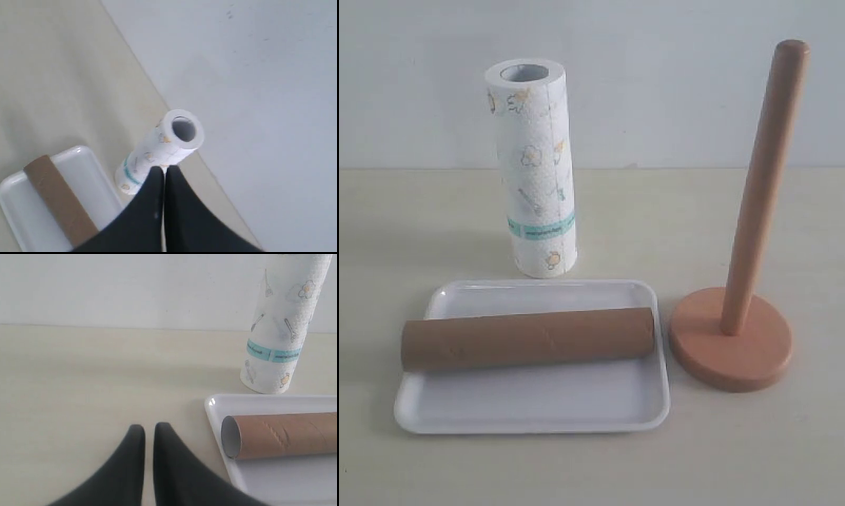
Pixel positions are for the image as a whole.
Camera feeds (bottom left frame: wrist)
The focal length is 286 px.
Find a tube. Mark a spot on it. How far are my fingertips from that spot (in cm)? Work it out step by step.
Where the fingertips would meet: pixel (153, 457), depth: about 12.0 cm
Tube: pixel (284, 436), depth: about 32.6 cm
Ahead = object depth - fingertip depth = 32.6 - 12.0 = 20.6 cm
Right of the fingertips: about 15.1 cm
Down from the fingertips: about 3.1 cm
Total distance = sqrt(ahead^2 + right^2 + down^2) = sqrt(20.6^2 + 15.1^2 + 3.1^2) = 25.7 cm
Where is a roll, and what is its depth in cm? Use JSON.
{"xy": [281, 324], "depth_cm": 41.5}
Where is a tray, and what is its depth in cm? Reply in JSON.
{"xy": [291, 487], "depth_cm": 31.9}
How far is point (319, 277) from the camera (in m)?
0.382
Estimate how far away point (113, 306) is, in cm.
65.6
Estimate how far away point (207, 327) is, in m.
0.691
